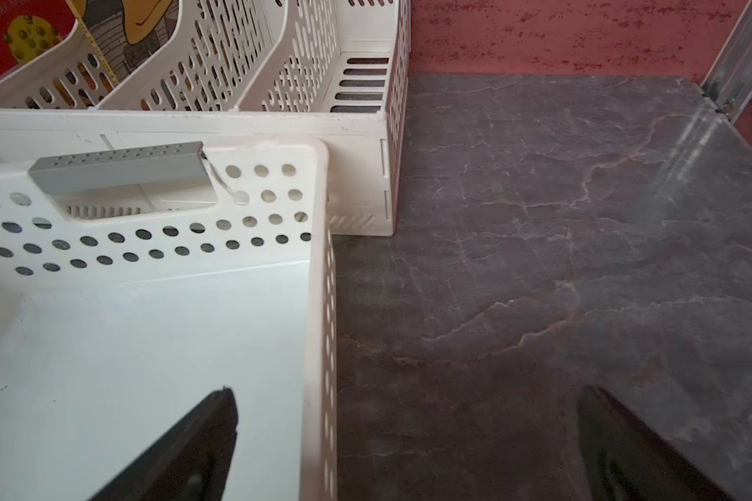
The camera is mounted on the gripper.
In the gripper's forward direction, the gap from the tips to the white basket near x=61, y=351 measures 79 mm.
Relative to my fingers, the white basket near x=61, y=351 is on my left.
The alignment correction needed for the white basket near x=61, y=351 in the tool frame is 187 mm to the left and 67 mm down.
